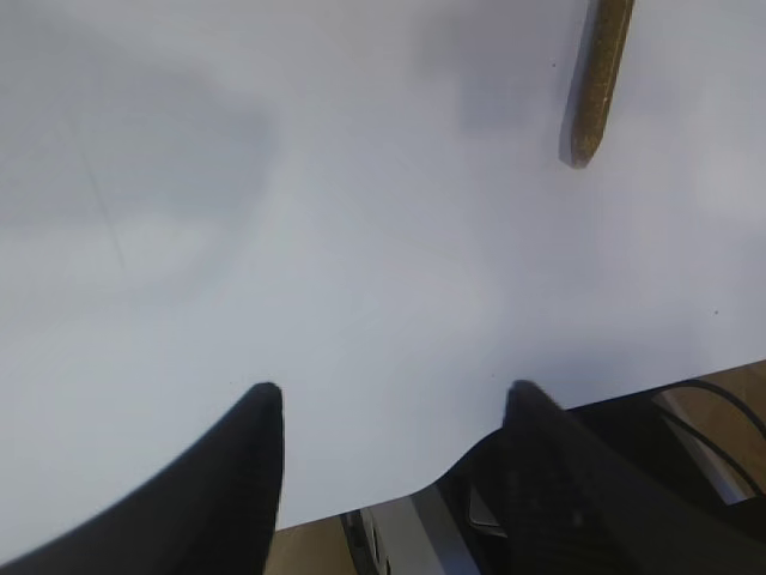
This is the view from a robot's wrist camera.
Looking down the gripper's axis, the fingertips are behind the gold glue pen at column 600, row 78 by 17.8 centimeters.
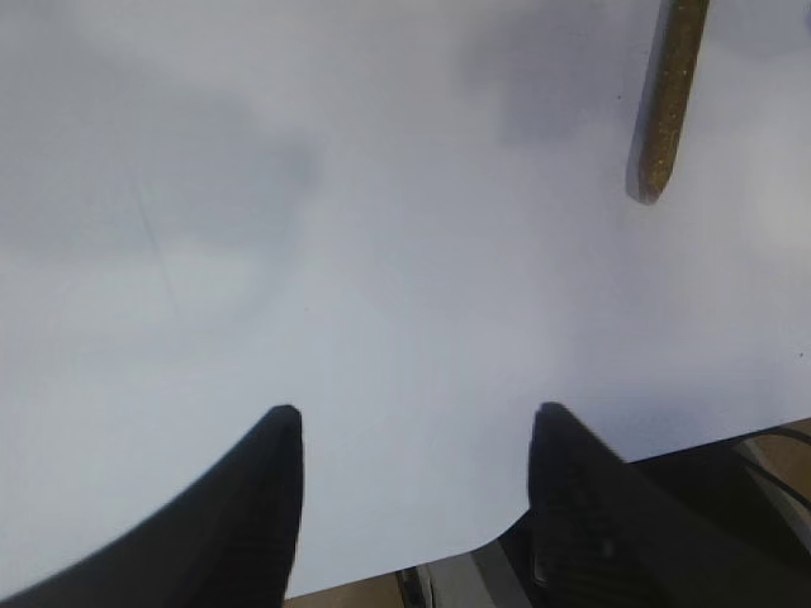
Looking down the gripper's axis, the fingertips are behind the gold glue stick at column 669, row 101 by 17.2 centimeters.
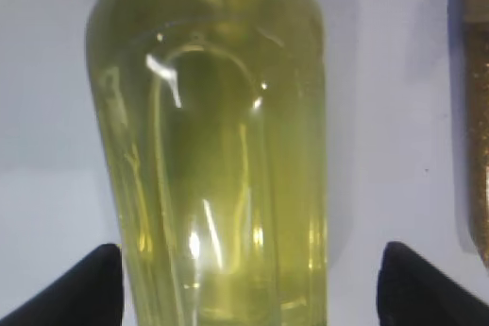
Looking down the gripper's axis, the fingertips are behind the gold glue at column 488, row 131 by 5.5 centimeters.
